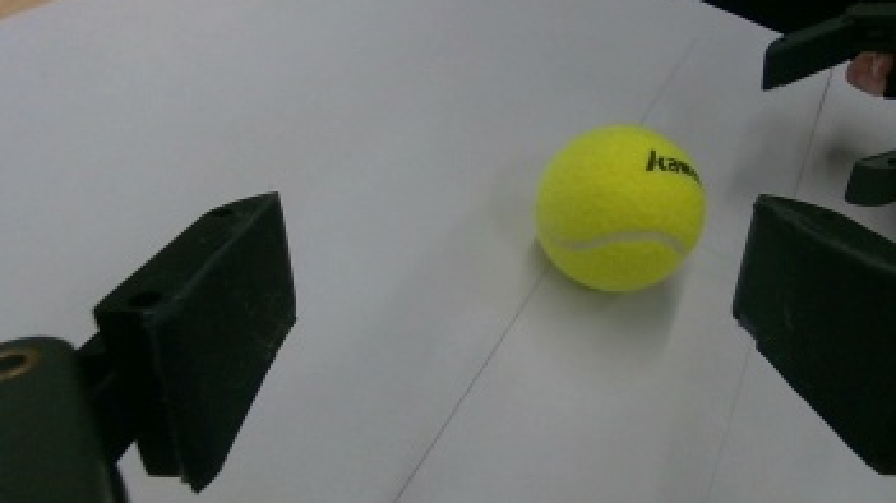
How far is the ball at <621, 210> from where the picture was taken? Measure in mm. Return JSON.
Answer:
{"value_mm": 194}
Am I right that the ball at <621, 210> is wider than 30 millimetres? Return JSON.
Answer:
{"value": true}
